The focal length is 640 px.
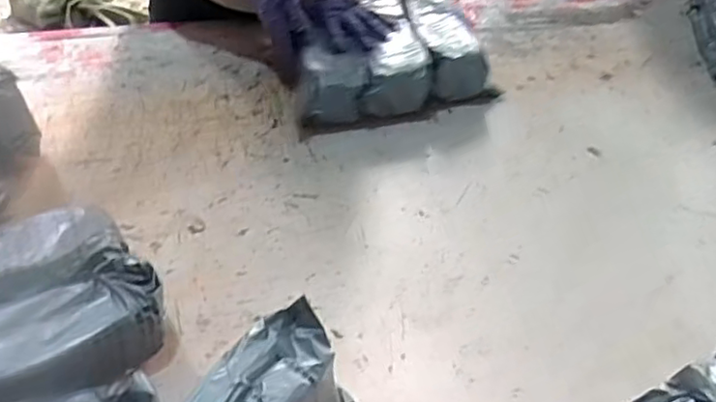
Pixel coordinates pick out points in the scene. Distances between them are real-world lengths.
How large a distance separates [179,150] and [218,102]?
11.2 centimetres

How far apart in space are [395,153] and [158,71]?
403 millimetres

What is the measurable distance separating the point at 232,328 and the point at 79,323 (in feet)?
0.548

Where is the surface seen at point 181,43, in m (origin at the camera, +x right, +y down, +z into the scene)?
(-0.293, -0.261, 1.074)

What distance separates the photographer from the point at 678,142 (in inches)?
39.37

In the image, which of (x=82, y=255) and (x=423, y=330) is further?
(x=423, y=330)

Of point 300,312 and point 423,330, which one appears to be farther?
point 423,330

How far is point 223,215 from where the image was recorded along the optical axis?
0.831 meters

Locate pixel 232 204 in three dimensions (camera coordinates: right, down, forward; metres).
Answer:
(-0.164, 0.005, 0.844)

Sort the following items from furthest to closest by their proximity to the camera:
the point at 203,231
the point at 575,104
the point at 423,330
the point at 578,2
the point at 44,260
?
the point at 578,2, the point at 575,104, the point at 203,231, the point at 423,330, the point at 44,260

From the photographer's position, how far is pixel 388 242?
815 millimetres

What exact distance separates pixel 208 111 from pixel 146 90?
0.353 feet

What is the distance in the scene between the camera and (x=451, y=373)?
2.277 feet

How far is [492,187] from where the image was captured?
0.887 metres

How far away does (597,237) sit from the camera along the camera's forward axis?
33.27 inches

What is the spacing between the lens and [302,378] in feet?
1.855

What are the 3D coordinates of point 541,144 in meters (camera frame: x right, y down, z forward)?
(0.272, -0.084, 0.957)

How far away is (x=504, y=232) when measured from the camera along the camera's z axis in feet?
2.728

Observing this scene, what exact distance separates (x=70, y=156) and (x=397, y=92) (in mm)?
465

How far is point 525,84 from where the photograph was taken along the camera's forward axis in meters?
1.069

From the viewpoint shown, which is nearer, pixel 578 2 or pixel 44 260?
pixel 44 260

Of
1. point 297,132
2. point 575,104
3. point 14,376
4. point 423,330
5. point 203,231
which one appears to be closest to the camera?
point 14,376

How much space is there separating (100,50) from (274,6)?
1.015 feet
